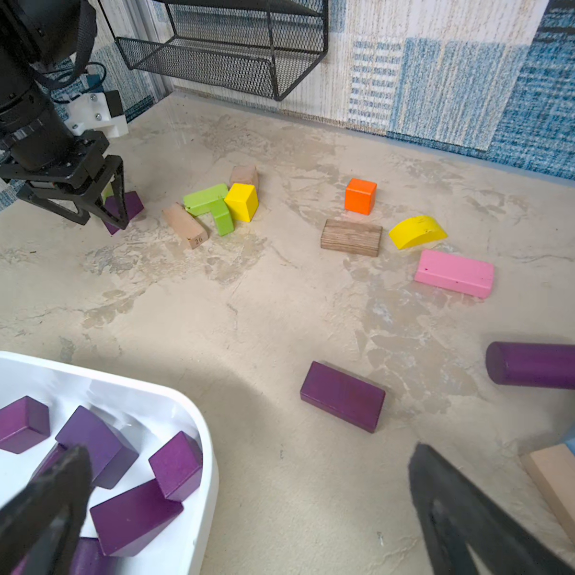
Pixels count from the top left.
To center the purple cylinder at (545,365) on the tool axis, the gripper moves 8.1 inches right and 2.4 inches down.
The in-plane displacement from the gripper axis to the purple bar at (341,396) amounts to 2.7 inches right and 3.8 inches down.
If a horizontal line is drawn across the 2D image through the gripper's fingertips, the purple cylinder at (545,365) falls above it.
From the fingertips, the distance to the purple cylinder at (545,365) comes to 9.6 inches.
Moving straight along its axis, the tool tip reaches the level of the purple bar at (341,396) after 5.0 inches.
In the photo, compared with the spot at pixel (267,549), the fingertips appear higher.
